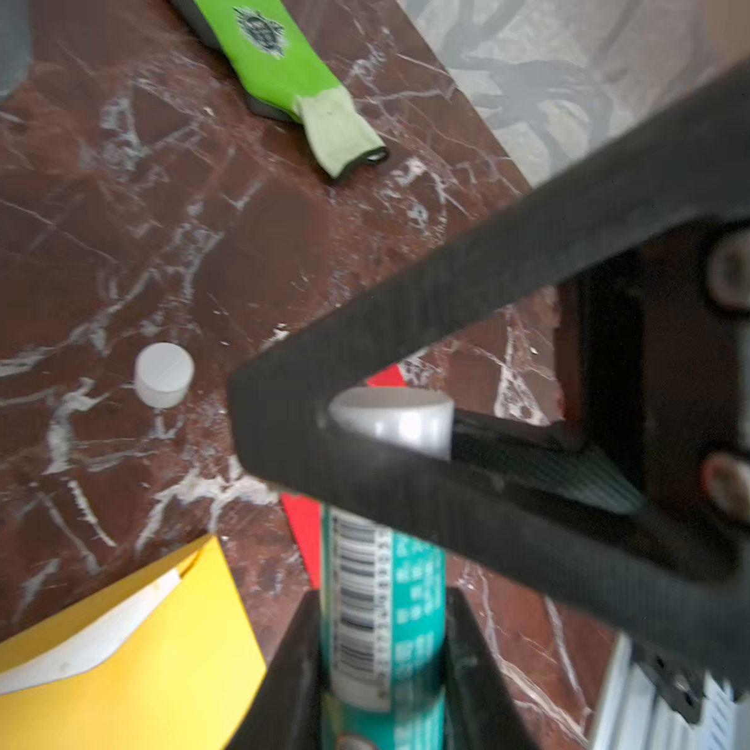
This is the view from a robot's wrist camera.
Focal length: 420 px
1. In image space from the wrist cam, does the gripper go up or down toward the glue stick at (381,585)? Tell me briefly.
Needs to go up.
